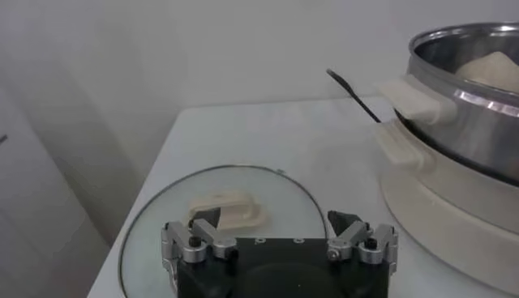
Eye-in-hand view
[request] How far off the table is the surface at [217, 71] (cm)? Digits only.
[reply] 8.5
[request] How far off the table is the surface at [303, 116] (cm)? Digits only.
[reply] 0.0
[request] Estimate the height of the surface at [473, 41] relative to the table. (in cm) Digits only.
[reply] 21.0
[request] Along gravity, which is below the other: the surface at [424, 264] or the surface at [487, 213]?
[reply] surface at [424, 264]
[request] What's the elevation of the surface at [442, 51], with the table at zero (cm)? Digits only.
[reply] 20.1
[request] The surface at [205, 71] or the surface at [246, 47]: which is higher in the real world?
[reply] surface at [246, 47]
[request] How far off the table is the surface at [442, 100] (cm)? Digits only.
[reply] 19.9
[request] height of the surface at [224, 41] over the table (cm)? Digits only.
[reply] 15.4
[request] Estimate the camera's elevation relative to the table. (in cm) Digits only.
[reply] 31.8
